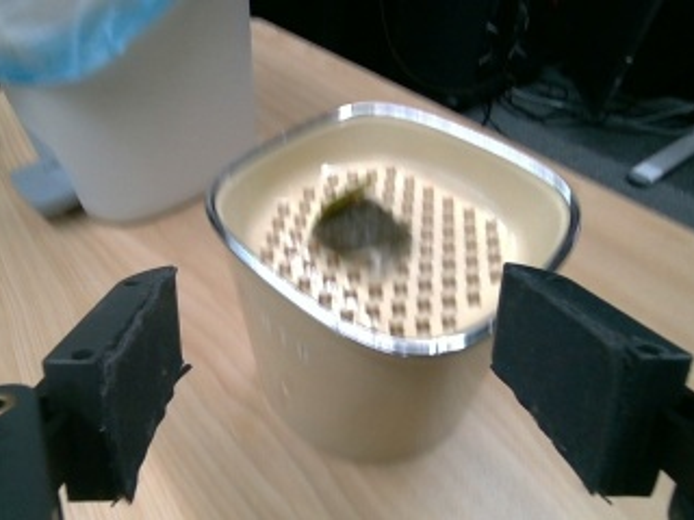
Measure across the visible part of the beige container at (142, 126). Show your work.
Physical size: about 16.2 cm
Opposite edges: (60, 160), (251, 67)
Size in the image = sqrt((251 - 60)^2 + (160 - 67)^2) = 212 px
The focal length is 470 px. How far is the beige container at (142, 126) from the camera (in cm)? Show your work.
Distance = focal length * physical size / size in the image = 470 * 16.2 / 212 = 35.9 cm
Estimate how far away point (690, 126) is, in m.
1.65
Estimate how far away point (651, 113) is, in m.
1.69
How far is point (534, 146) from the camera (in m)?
1.62
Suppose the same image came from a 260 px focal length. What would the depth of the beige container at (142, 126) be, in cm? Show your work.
Distance = focal length * physical size / size in the image = 260 * 16.2 / 212 = 19.9 cm
